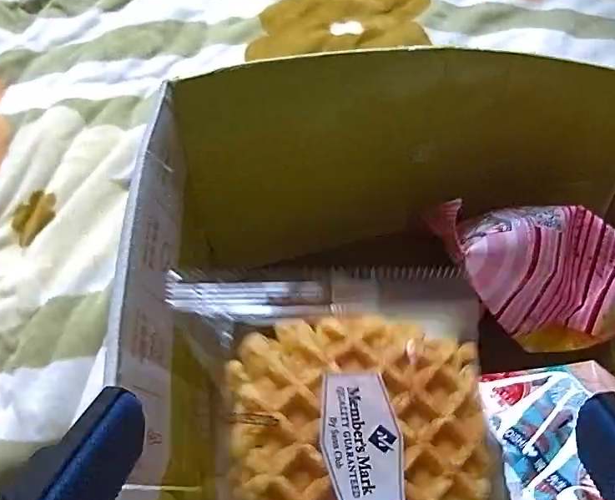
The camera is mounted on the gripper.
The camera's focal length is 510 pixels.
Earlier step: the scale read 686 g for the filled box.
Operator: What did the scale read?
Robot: The scale read 686 g.
Operator: Are the camera and the blue-white packet at <563, 489> more than 6.8 centimeters apart? (Y/N)
Robot: Y.
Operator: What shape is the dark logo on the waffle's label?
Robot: The logo is diamond-shaped.
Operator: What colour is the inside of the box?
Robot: The inside of the box is yellow-green.
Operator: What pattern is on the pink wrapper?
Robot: Pink and dark red stripes
